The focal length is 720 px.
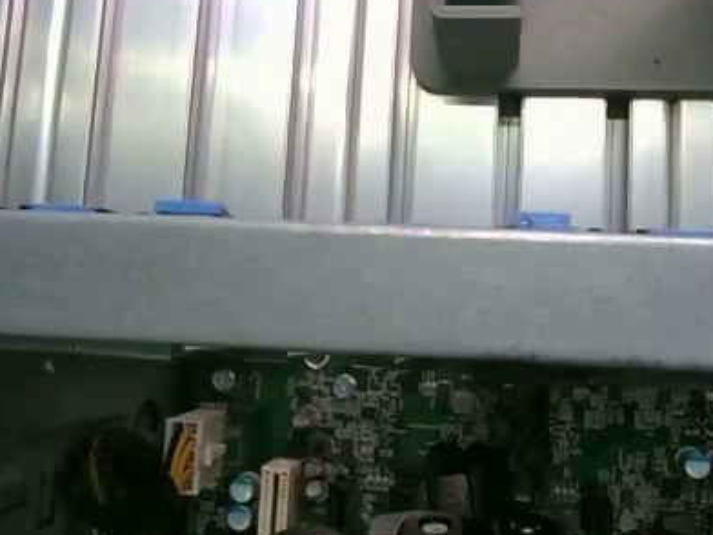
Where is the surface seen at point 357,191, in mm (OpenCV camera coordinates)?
(1, -28, 270)

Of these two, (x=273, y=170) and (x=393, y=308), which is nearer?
(x=393, y=308)

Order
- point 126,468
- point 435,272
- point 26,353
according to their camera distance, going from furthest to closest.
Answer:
point 126,468
point 26,353
point 435,272

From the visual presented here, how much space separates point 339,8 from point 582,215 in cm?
12.4

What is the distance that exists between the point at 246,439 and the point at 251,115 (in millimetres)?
121

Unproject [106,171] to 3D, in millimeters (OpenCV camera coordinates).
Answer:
(-97, -37, 289)

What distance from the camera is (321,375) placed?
0.25 meters

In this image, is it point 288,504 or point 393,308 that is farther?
point 288,504

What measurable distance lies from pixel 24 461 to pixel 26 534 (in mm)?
18

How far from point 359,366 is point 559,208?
9.2 cm

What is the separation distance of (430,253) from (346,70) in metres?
0.20

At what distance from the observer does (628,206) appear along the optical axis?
9.94 inches

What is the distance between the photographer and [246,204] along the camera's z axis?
0.911ft

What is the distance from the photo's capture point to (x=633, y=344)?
0.283ft

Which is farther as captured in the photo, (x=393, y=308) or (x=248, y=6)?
(x=248, y=6)

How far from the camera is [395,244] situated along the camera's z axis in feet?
0.30

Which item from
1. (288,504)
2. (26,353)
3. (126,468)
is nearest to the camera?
(26,353)

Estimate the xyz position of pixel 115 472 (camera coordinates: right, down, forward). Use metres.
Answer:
(-0.064, 0.055, 0.200)

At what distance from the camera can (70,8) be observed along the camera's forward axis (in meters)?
0.30

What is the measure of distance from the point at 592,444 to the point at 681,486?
1.22 inches

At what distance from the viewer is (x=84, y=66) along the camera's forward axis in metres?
0.29

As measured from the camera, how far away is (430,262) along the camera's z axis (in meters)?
0.09

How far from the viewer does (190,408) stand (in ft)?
0.84
